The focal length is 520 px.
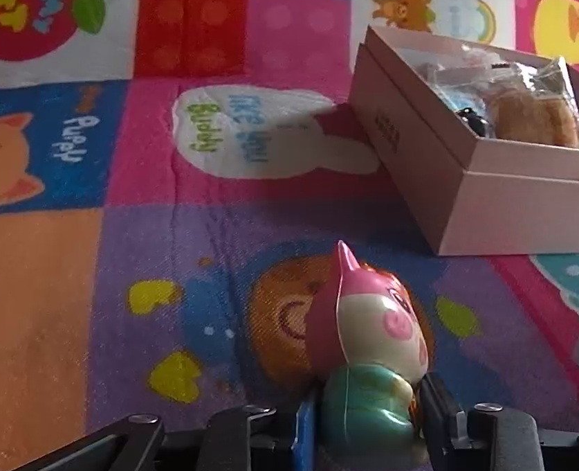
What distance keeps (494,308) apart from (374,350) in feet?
0.42

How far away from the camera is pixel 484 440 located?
9.2 cm

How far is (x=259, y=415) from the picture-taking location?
0.10 meters

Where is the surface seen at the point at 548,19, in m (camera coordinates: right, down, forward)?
(0.299, -0.265, 0.524)

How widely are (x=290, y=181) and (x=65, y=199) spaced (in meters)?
0.13

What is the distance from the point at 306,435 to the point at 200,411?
0.08m

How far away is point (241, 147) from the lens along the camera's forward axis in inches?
12.97

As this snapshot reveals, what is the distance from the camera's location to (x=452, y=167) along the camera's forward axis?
0.788 feet

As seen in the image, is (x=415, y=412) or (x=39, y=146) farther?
(x=39, y=146)

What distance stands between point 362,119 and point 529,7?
0.32 metres

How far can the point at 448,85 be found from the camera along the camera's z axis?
1.109 feet

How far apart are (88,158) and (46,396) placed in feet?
0.56

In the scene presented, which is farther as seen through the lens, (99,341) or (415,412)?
(99,341)

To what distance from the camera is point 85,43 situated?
0.41 meters

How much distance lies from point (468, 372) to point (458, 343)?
1.5 centimetres

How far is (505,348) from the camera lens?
0.21 metres

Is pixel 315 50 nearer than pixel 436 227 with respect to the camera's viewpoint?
No

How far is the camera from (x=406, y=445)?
11.6cm

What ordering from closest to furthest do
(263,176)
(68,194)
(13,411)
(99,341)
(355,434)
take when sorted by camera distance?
(355,434) < (13,411) < (99,341) < (68,194) < (263,176)

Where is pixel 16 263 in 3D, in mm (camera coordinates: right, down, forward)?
(-131, 11, 221)

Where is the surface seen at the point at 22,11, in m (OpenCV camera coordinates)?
(-0.248, -0.201, 0.393)

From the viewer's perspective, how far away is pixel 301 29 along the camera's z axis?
1.489ft

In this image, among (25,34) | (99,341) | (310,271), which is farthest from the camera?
(25,34)
